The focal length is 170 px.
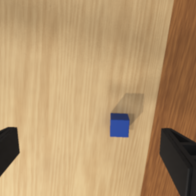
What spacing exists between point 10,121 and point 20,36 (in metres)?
0.123

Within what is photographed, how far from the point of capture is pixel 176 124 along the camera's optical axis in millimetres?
246

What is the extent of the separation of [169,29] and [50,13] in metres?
0.155

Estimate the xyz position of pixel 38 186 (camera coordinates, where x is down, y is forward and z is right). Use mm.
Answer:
(137, 287, -92)

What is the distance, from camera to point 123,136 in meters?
0.229

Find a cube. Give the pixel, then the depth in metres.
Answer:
[119,125], 0.225 metres

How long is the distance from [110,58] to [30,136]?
0.163 metres

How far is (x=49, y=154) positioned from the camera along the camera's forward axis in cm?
27.1

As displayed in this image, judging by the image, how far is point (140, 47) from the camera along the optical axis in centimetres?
22.0

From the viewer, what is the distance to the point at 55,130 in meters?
0.259

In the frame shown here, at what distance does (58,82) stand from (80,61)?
0.141 ft

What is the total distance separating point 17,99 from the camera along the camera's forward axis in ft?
0.819

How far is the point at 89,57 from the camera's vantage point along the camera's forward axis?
22.8cm

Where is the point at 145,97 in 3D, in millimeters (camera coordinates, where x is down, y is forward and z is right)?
(-1, 238, 66)

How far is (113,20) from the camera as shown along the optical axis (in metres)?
0.213
